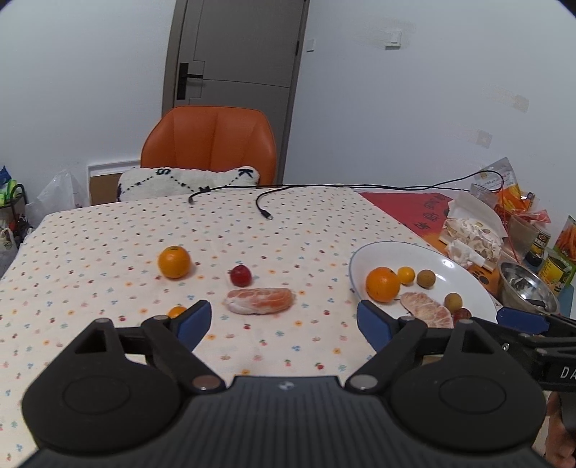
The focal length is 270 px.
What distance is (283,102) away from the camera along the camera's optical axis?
169.1cm

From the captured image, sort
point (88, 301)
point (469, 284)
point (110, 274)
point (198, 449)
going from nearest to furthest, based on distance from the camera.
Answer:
point (198, 449) → point (88, 301) → point (110, 274) → point (469, 284)

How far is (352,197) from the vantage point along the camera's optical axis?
63.0 centimetres

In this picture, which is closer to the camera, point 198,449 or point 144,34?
point 198,449

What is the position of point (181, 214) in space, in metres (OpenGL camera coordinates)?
(-0.181, 0.045, -0.439)

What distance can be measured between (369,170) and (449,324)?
108.7 cm

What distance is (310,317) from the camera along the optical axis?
27.6 cm

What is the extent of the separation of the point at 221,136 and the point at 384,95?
0.757 m

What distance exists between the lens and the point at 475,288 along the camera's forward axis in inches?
11.80

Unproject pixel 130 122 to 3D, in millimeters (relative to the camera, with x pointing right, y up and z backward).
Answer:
(-942, 713, -1299)

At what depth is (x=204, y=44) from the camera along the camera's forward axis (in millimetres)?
1243

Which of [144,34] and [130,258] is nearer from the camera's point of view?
[130,258]

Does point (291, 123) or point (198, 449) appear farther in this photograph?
point (291, 123)

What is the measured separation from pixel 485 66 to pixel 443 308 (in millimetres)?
925

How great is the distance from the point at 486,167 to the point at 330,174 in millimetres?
934

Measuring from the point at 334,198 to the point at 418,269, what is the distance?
0.289 metres

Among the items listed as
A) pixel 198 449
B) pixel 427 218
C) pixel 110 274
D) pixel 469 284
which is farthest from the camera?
pixel 427 218

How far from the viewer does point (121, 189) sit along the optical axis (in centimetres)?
73.5

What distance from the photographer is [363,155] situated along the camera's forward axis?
1238 mm

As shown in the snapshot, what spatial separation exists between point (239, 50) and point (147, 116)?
710 mm

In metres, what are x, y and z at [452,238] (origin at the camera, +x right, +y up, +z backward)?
(0.337, 0.004, -0.471)

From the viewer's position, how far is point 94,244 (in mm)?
321

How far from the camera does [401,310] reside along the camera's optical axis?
29.1 cm
